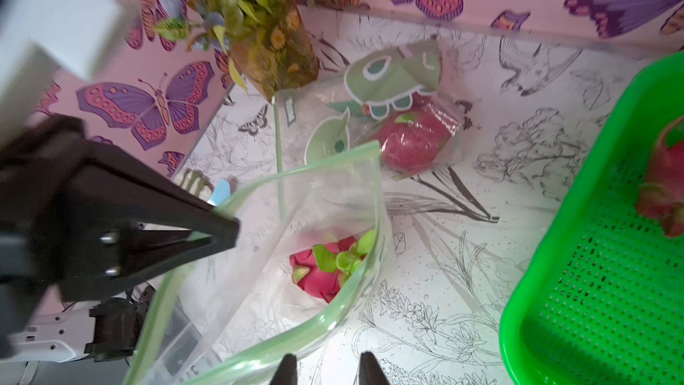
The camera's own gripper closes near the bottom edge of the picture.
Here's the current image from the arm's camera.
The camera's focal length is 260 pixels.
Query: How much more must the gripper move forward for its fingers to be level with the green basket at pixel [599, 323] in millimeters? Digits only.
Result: 158
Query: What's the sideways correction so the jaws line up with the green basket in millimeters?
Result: right: 317
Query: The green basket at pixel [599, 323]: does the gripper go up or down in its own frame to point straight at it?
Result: down
